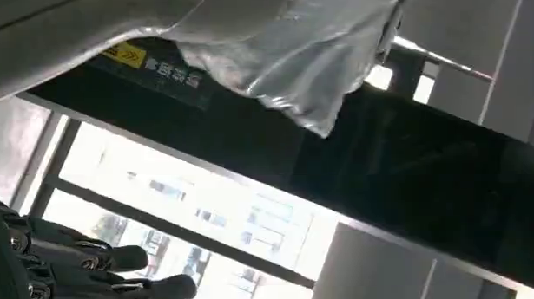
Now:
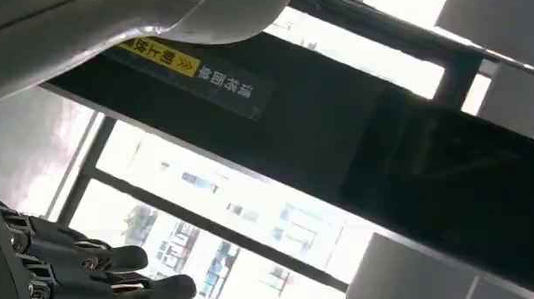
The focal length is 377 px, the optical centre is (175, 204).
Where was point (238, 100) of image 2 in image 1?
[186, 91]
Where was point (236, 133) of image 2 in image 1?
[187, 124]
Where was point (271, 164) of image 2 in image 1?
[224, 155]
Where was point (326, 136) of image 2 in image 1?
[279, 125]
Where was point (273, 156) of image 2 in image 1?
[226, 147]
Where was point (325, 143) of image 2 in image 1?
[278, 132]
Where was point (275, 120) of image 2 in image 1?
[227, 110]
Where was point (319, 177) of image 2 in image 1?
[274, 166]
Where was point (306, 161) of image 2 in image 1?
[260, 151]
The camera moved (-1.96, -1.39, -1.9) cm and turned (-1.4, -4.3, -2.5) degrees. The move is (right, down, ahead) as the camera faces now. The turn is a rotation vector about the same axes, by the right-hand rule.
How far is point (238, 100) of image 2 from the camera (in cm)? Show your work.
Same point in image 1: (186, 91)
Lens distortion: small
With the camera's turn undone = (186, 91) rotated by (1.4, 4.3, 2.5) degrees = (220, 81)
Shift in y = 81 - 100 = -19 px
Pixels from centre = 81 - 204 = -123 px
Depth = (focal length · move down - pixels from centre · move ahead) / shift = (377 · (-1.39) - (-123) · (-1.9)) / (-19) = (-524.03 - 233.7) / (-19) = -757.73 / (-19) = 39.9 cm
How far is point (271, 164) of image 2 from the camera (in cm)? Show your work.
Same point in image 1: (224, 155)
Lens distortion: small
With the camera's turn undone = (224, 155) rotated by (1.4, 4.3, 2.5) degrees = (256, 148)
Shift in y = 148 - 164 = -16 px
Pixels from centre = 148 - 204 = -56 px
Depth = (focal length · move down - pixels from centre · move ahead) / shift = (377 · (-1.39) - (-56) · (-1.9)) / (-16) = (-524.03 - 106.4) / (-16) = -630.43 / (-16) = 39.4 cm
